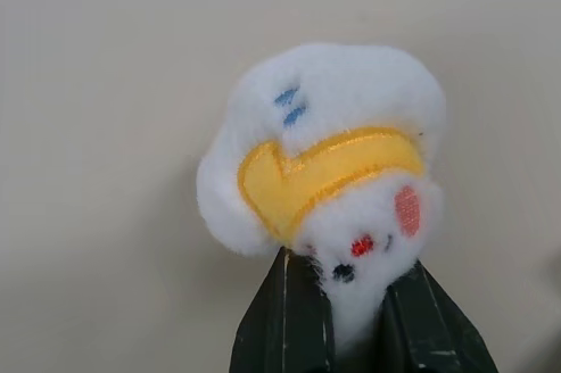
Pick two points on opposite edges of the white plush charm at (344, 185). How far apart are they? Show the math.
Real size ≈ 4.4 cm
Edges: (227, 108), (425, 238)
Size in pixels = √((425 − 227)² + (238 − 108)²) = 237 px
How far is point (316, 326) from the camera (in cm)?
6.4
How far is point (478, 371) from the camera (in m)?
0.062
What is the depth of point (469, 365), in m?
0.062
